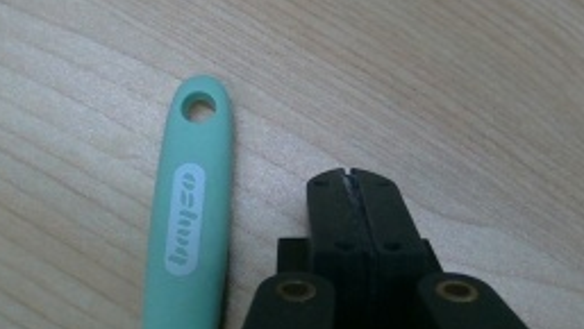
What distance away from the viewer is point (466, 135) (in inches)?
4.77

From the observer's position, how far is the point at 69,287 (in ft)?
0.37

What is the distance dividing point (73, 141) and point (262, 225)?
0.164 feet

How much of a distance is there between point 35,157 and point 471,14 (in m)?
0.12

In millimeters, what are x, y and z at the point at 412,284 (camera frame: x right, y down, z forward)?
(18, 18, 75)

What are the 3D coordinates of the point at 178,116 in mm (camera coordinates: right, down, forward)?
(-26, -11, 114)

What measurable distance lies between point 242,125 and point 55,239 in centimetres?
5.1

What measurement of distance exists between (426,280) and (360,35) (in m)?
0.07

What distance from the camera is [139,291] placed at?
0.368 feet

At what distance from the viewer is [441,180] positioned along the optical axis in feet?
0.39

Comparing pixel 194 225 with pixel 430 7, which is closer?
pixel 194 225

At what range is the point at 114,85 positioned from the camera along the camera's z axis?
0.12 metres

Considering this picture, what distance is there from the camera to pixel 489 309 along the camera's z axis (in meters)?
0.06

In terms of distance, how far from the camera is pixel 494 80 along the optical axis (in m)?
0.12

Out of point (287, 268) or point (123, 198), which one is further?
point (123, 198)

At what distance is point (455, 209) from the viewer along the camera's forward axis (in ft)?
0.38

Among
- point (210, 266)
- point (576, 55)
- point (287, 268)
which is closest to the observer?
point (287, 268)

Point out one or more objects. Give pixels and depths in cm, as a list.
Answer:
- mint-handled spatula [192, 218]: 10.7 cm
